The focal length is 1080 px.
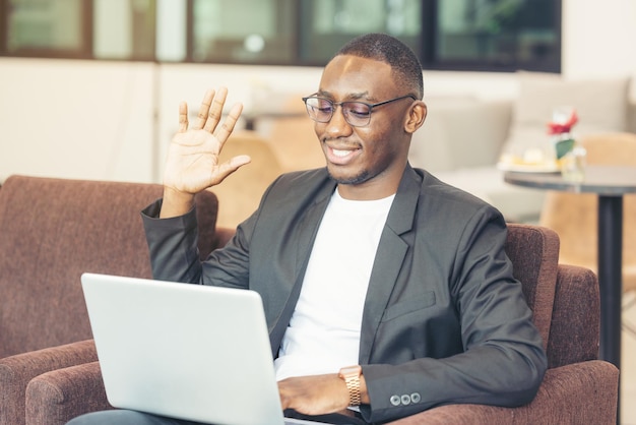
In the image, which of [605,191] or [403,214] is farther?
[605,191]

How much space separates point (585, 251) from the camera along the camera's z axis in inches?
165

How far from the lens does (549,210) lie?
420 cm

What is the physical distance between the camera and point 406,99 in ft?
6.95

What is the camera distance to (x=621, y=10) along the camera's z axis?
23.2 ft

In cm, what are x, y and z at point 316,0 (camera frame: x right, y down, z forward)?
(-1, -163, 831)

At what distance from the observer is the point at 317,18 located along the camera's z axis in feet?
27.3

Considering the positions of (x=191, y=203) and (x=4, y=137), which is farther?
(x=4, y=137)

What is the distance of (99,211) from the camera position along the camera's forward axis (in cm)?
274

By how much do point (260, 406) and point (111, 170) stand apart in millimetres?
7310

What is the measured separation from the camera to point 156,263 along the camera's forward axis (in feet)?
7.38

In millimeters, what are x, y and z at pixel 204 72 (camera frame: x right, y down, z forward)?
(-886, -1092, 8461)

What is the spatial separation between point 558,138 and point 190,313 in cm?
272

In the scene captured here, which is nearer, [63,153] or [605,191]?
[605,191]

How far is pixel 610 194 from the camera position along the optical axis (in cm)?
356

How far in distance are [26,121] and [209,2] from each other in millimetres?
1883

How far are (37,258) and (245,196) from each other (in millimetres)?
1761

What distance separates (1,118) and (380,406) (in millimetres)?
7942

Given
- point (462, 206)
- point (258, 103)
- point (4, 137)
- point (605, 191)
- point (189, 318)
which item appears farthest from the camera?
point (4, 137)

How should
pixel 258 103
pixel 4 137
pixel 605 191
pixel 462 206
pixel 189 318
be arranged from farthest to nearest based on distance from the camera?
pixel 4 137
pixel 258 103
pixel 605 191
pixel 462 206
pixel 189 318

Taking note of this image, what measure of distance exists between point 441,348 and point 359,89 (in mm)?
514

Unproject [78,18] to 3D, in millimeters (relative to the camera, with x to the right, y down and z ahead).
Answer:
(-1956, -1582, 8844)

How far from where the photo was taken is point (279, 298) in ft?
7.13
